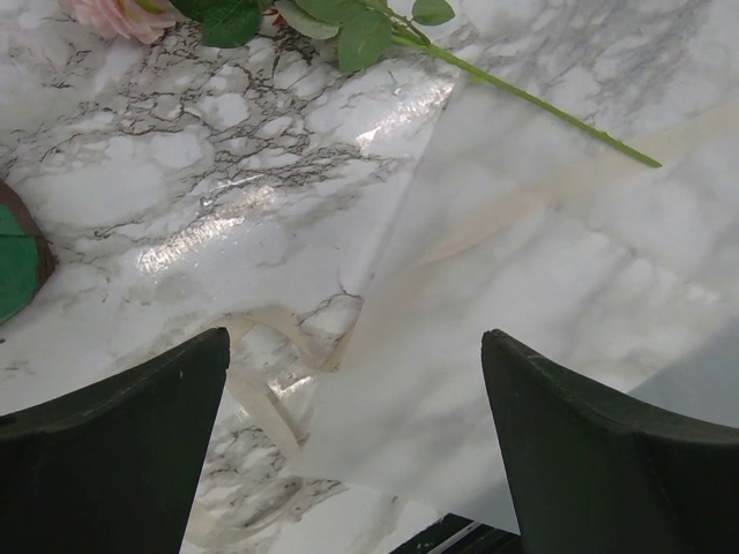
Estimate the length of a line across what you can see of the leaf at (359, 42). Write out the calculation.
True size ≈ 3.4 cm
Edge pixels: (338, 42), (390, 42)
Apparent size = 390 − 338 = 52 px
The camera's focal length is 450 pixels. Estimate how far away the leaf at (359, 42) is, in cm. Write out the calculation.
Distance = focal length × true size ÷ apparent size = 450 × 3.4 ÷ 52 = 29.4 cm
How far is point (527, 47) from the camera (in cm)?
34.3
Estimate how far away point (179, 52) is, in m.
0.293
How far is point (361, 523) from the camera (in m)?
0.364
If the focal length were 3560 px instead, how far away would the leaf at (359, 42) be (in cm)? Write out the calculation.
Distance = focal length × true size ÷ apparent size = 3560 × 3.4 ÷ 52 = 232.8 cm
